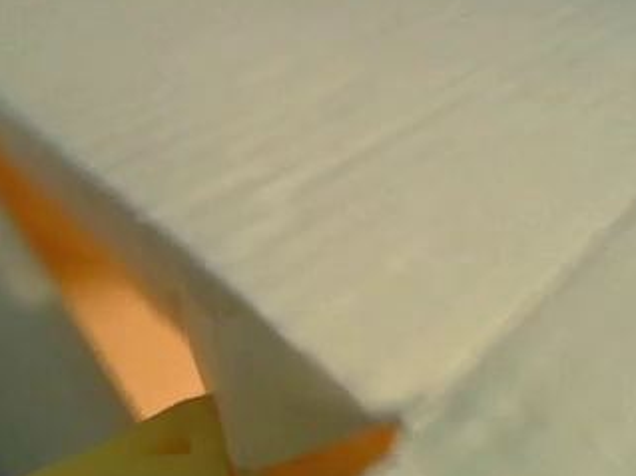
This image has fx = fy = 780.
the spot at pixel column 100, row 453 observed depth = 0.078 m
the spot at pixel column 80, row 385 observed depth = 0.097 m
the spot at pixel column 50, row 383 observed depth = 0.102 m
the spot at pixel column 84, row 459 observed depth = 0.077 m
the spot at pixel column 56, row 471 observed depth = 0.074 m
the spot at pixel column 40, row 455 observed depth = 0.114 m
